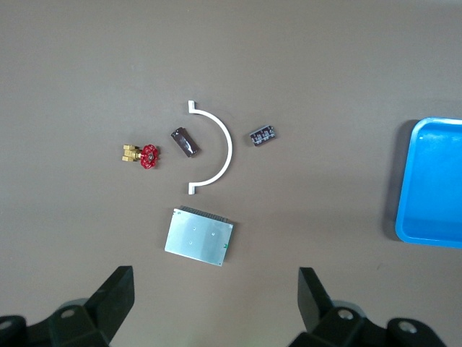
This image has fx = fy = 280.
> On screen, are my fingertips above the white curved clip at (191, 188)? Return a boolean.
false
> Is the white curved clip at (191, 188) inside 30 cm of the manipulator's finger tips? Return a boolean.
false
